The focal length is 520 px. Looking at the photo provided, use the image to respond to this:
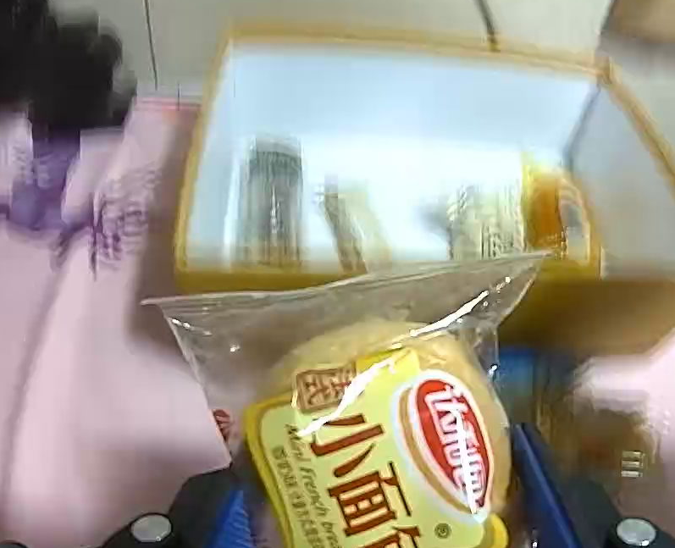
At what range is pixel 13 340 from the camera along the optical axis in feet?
1.072

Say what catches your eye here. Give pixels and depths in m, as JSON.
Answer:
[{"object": "yellow wrapped small bread", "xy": [384, 479], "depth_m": 0.089}, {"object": "yellow box", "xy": [613, 300], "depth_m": 0.267}]

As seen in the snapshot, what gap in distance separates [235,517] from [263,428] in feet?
0.061

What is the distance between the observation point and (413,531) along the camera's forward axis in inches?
3.43

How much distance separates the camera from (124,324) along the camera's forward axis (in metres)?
0.344

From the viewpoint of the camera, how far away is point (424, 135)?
45.3cm

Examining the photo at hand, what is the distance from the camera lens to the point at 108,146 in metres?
0.456

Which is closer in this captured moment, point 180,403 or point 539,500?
point 539,500

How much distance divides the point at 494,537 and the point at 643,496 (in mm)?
283

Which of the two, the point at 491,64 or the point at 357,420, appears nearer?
the point at 357,420

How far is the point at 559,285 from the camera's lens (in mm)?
251

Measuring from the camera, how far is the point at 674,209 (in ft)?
1.032

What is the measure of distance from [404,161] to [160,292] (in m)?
0.238

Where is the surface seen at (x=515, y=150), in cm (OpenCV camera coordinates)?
(16.8, -12.0, 46.9)

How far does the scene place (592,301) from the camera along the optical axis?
266 millimetres

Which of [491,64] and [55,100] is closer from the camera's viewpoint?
[491,64]

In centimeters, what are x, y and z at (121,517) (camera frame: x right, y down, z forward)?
(-13.2, 14.1, 26.6)

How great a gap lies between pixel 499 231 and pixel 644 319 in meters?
0.129
